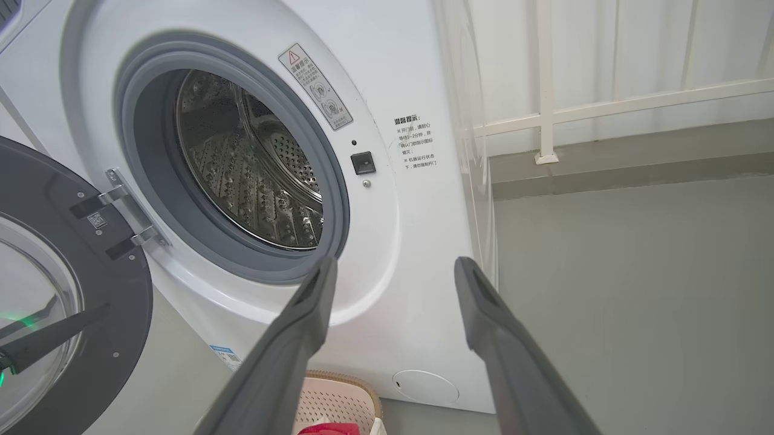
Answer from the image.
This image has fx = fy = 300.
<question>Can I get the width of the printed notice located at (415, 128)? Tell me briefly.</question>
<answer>2.9 centimetres wide.</answer>
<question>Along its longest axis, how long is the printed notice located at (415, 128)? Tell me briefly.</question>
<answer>I'd put the printed notice located at (415, 128) at 4.5 centimetres.</answer>
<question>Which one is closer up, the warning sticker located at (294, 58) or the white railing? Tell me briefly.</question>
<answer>The closer one is the warning sticker.</answer>
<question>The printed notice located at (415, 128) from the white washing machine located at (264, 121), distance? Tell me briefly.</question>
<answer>I'd say 53.5 centimetres.</answer>
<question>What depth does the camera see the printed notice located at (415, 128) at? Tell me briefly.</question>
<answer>Maybe 23.9 centimetres.</answer>
